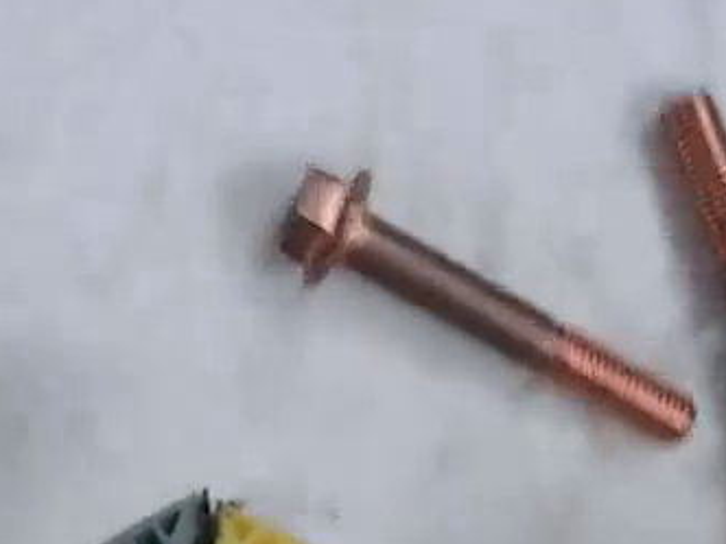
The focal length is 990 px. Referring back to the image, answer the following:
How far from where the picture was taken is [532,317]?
0.522 ft

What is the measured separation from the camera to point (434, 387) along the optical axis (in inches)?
6.57

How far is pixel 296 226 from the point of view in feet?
0.498

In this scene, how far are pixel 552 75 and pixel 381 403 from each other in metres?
0.061

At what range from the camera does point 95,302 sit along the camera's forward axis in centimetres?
16.0

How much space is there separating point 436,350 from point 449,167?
0.031m

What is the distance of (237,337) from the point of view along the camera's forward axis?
16.3cm

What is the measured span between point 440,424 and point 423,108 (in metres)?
0.053

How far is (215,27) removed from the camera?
0.161 m

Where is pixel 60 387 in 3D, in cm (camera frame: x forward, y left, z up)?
(16.0, 5.0, -1.9)

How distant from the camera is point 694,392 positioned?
17.2 centimetres

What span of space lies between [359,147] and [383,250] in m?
0.020

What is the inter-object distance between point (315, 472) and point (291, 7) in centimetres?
7.7

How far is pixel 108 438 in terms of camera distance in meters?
0.161

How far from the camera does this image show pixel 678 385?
172 mm

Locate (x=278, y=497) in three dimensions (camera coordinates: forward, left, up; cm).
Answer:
(16.4, 1.4, -3.8)

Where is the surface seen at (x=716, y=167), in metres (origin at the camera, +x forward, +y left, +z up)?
(0.164, -0.056, 0.017)
